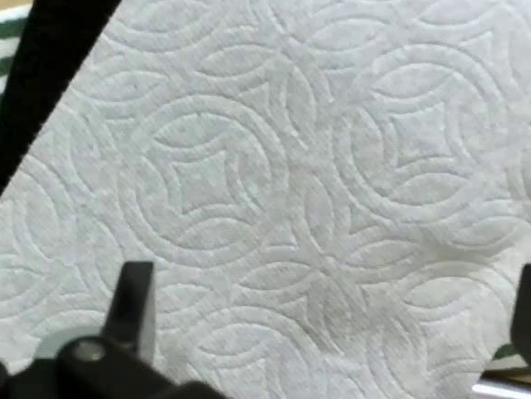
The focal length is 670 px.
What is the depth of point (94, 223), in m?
0.228
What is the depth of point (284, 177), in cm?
22.6
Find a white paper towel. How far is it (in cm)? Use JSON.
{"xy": [389, 70], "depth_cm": 22.0}
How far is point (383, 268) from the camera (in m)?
0.230
